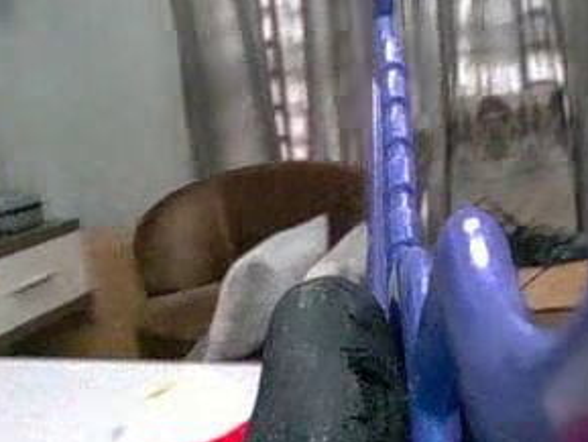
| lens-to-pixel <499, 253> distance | 78 mm. |
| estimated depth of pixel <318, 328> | 80 mm. |
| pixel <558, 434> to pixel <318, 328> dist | 25 mm. |
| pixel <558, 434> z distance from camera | 68 mm. |
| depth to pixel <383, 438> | 68 mm. |
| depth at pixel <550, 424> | 68 mm. |
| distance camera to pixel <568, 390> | 69 mm. |
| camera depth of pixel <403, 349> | 84 mm. |
